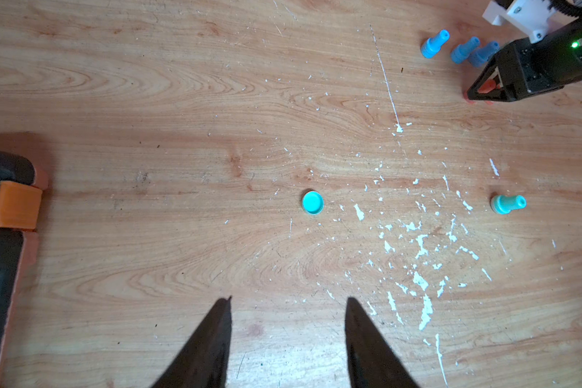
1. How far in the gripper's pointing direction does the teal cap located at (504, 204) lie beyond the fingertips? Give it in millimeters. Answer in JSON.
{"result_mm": 230}
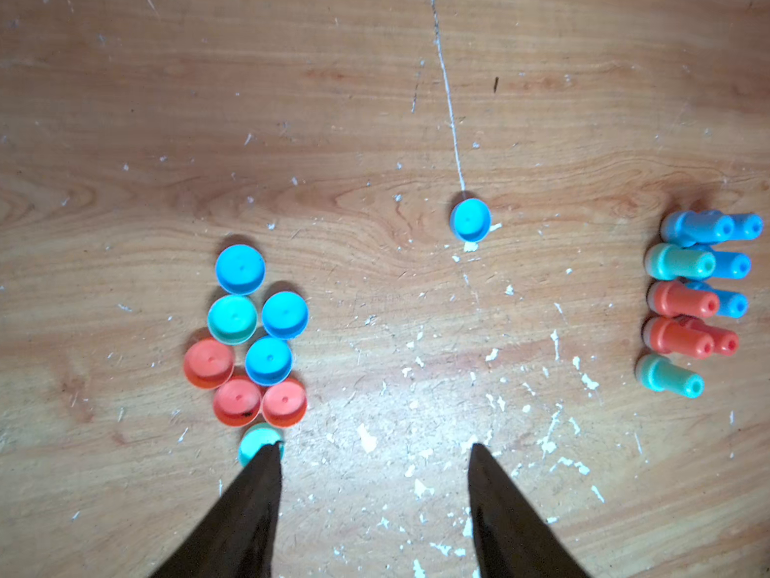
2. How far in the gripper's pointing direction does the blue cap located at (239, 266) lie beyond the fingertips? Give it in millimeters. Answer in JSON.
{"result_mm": 110}
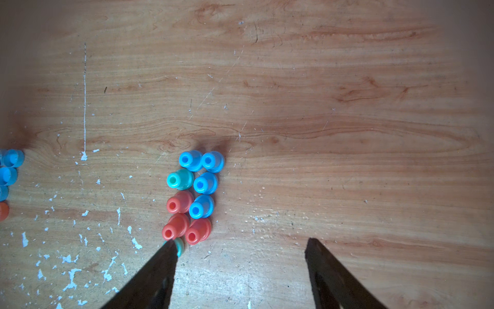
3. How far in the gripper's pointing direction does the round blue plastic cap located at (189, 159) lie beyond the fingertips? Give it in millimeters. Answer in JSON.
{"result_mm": 112}
